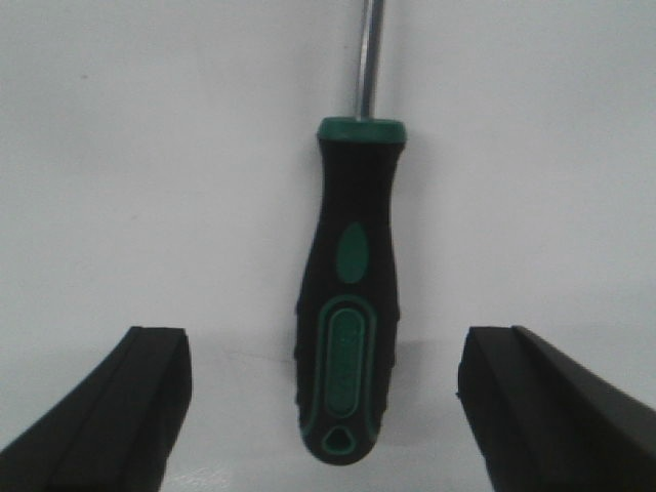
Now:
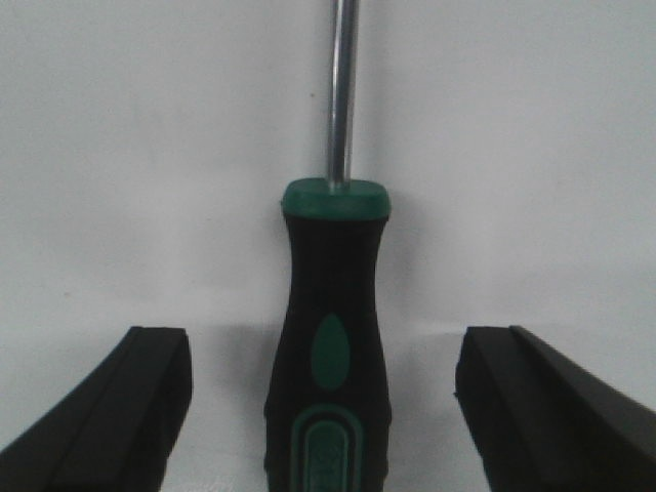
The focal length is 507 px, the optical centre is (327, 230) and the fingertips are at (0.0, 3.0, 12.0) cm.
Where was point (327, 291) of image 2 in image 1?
[354, 202]
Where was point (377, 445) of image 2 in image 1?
[387, 333]
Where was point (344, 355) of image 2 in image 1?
[367, 252]
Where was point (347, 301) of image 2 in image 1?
[369, 210]
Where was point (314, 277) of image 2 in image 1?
[343, 192]
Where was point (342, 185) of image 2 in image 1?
[367, 119]
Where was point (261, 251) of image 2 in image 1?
[298, 182]
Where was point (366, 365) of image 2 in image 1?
[384, 265]
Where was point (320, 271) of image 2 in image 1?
[349, 187]
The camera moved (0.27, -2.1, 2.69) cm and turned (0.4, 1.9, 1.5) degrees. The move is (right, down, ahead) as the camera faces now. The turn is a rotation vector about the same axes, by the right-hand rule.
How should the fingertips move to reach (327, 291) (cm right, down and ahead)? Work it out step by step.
In image 1: (354, 202)
Lens distortion: small
Corrected for the turn = (354, 202) rotated by (-0.4, -1.9, -1.5) degrees = (336, 205)
Parallax in y = 205 - 291 = -86 px
Pixels from centre = 205 - 230 = -25 px
Depth = (focal length × move down - pixels from centre × move ahead) / parallax = (507 × (-2.1) - (-25) × 2.69) / (-86) = (-1064.7 - (-67.25)) / (-86) = -997.45 / (-86) = 11.6 cm
Right of the camera = (x - centre x) × depth / focal length = (327 - 327) × 11.6 / 507 = 0.0 cm
Down from the camera = (y - centre y) × depth / focal length = (291 - 230) × 11.6 / 507 = 1.4 cm
Offset = (right, down, depth) - fingertips = (0.0, 1.4, 11.6) - (0.0, 3.0, 12.0) = (0.0, -1.6, -0.4) cm
Between the fingers? maybe
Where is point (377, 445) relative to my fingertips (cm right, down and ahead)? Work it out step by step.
In image 1: (387, 333)
Lens distortion: small
Corrected for the turn = (387, 333) rotated by (-0.4, -1.9, -1.5) degrees = (373, 335)
Parallax in y = 335 - 445 = -110 px
Pixels from centre = 335 - 230 = 105 px
Depth = (focal length × move down - pixels from centre × move ahead) / parallax = (507 × (-2.1) - 105 × 2.69) / (-110) = (-1064.7 - 282.45) / (-110) = -1347.15 / (-110) = 12.2 cm
Right of the camera = (x - centre x) × depth / focal length = (377 - 327) × 12.2 / 507 = 1.2 cm
Down from the camera = (y - centre y) × depth / focal length = (445 - 230) × 12.2 / 507 = 5.2 cm
Offset = (right, down, depth) - fingertips = (1.2, 5.2, 12.2) - (0.0, 3.0, 12.0) = (1.2, 2.2, 0.2) cm
Between the fingers? no
